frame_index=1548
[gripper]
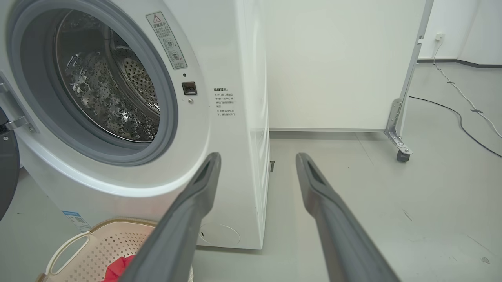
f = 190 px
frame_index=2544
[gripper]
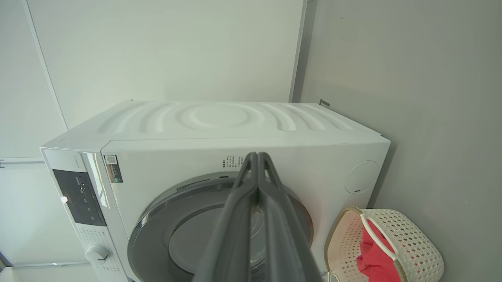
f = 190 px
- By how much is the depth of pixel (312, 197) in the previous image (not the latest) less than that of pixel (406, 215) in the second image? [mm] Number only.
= 403
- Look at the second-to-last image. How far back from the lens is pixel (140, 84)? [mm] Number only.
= 730
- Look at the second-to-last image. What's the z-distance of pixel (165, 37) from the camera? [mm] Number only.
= 278
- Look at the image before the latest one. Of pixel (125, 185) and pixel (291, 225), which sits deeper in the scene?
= pixel (291, 225)
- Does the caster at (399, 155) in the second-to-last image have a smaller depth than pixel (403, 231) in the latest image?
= No.
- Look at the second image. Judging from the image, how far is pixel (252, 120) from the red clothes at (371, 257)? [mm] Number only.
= 461
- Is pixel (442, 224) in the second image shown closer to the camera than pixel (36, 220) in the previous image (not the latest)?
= Yes.
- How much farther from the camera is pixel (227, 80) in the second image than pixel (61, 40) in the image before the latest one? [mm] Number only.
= 525
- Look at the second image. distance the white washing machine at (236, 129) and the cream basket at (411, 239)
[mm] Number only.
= 476
